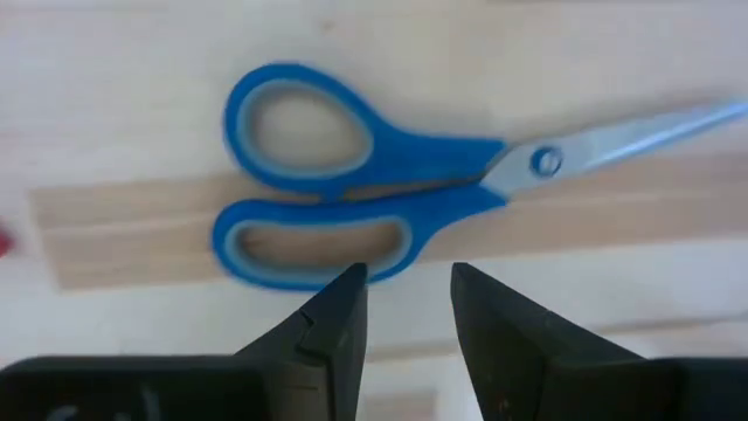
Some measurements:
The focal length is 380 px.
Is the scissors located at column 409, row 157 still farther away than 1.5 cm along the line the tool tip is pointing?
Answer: yep
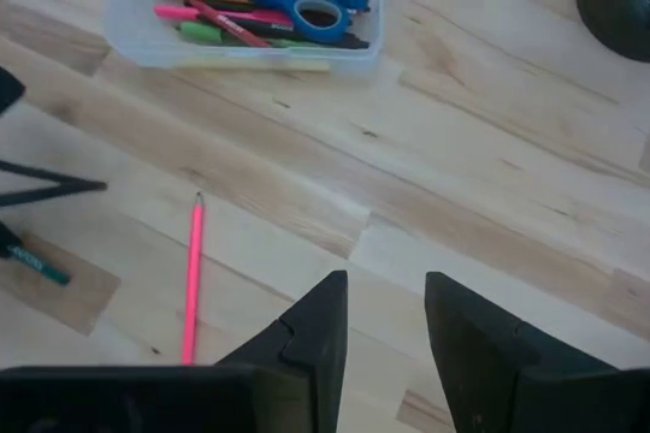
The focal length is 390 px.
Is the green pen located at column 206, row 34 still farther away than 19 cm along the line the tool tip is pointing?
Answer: yep
